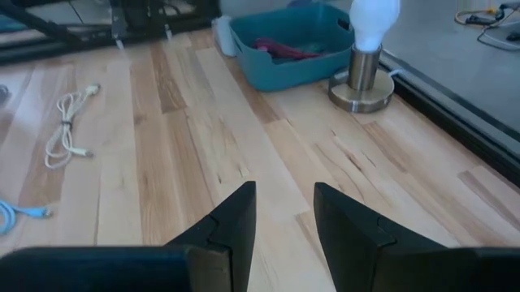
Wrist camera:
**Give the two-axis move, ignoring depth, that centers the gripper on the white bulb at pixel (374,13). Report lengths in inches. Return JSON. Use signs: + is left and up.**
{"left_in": -4.9, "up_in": 3.7}

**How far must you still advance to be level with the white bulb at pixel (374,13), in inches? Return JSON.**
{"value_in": 10.0}

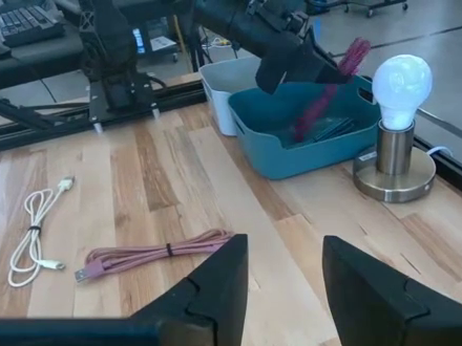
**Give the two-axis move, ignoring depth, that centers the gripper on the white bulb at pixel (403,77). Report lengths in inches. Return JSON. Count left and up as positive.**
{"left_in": -5.4, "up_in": 1.7}

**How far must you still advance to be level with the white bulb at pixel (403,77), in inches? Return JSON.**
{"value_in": 10.2}

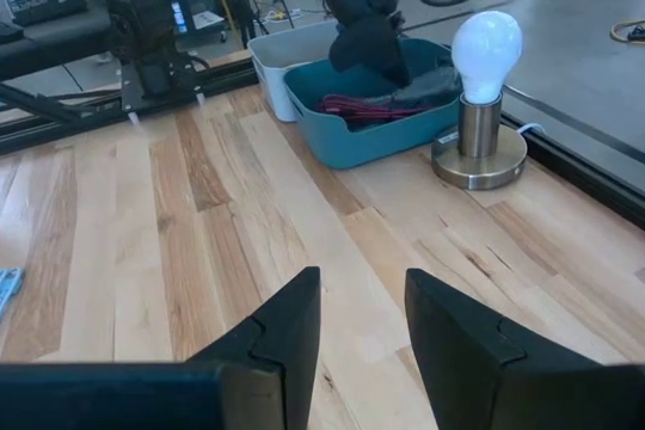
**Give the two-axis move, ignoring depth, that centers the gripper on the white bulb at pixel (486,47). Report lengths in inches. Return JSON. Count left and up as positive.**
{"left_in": -4.8, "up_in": 2.9}

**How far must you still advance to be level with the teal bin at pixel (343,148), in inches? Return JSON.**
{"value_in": 12.7}

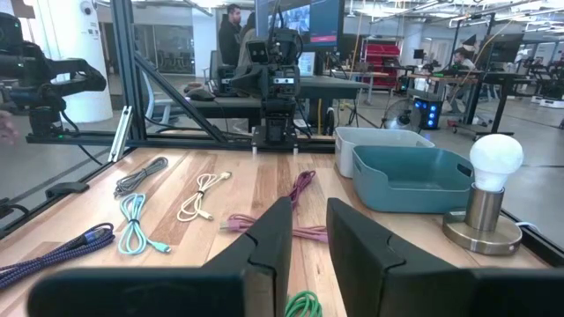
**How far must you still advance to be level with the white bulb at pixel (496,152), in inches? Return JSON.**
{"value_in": 9.9}

